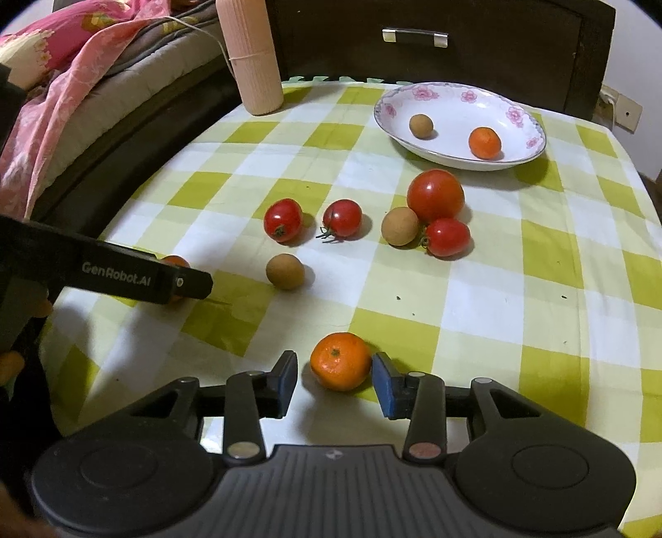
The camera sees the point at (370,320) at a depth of 0.20 meters.
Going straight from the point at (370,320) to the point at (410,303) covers 0.03 meters.
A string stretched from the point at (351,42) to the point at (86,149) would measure 0.40 meters.
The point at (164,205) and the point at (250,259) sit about 0.14 meters from each other.
